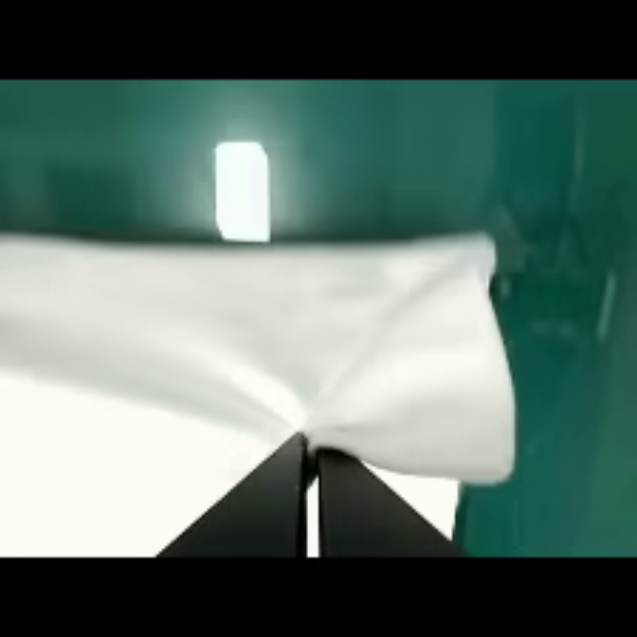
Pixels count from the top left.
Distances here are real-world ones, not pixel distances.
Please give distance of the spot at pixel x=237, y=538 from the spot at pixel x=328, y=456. Approximately 4 cm.
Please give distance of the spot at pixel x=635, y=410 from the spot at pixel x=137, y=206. Approximately 20 cm.
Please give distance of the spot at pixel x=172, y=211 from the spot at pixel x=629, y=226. Approximately 16 cm.
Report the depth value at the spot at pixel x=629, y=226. Approximately 22 cm.
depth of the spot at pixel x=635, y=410 Approximately 24 cm.
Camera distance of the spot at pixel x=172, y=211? Approximately 25 cm.
